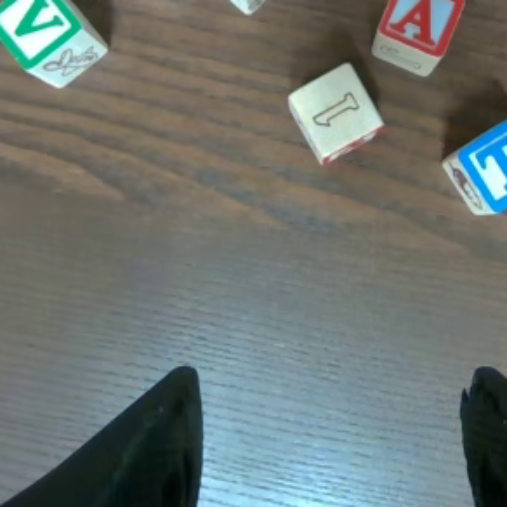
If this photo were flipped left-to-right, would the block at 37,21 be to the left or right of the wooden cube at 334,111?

right

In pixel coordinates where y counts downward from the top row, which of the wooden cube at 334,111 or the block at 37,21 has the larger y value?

the wooden cube

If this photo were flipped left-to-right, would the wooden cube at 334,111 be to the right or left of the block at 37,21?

left

